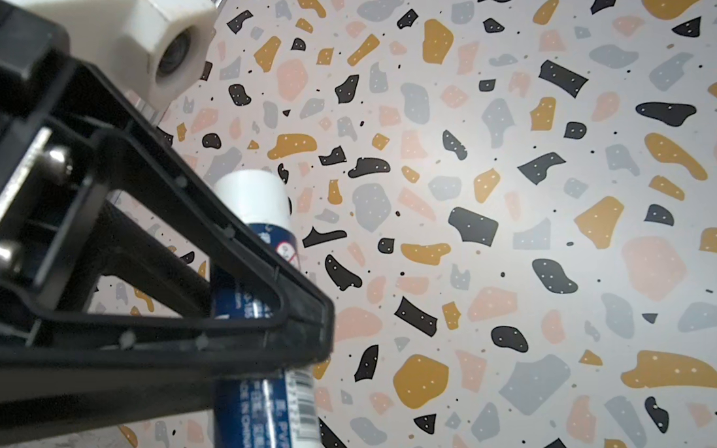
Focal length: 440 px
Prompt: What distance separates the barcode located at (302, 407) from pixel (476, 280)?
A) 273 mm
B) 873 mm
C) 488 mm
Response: C) 488 mm

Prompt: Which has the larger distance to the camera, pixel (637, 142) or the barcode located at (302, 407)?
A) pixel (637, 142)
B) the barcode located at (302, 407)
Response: A) pixel (637, 142)

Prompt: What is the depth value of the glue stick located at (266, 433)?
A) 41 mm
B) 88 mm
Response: B) 88 mm

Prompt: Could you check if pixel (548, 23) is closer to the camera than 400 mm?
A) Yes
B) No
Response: B) No

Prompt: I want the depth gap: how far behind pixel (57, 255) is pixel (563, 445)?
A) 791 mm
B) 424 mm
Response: B) 424 mm

